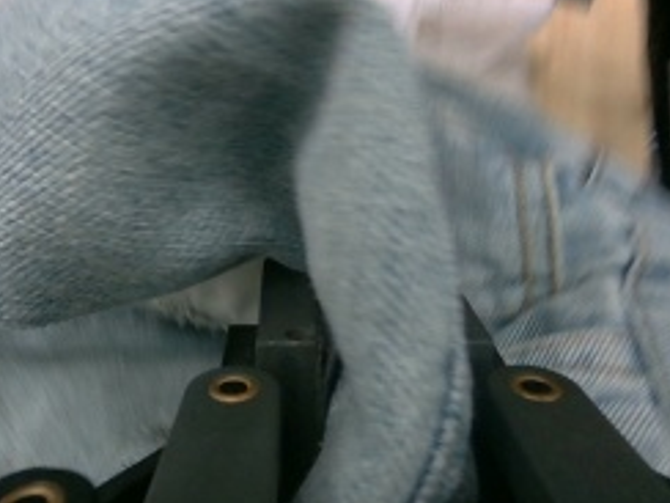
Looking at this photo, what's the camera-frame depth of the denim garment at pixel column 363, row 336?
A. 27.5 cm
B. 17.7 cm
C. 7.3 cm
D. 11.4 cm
C
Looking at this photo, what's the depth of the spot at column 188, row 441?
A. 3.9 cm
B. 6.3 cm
B
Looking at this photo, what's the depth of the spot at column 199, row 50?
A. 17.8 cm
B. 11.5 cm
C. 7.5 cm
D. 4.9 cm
C
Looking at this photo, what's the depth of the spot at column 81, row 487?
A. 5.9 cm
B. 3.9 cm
A
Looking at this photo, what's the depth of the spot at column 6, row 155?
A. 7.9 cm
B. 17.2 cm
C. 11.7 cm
A
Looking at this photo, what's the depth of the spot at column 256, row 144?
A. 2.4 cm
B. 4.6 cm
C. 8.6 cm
C
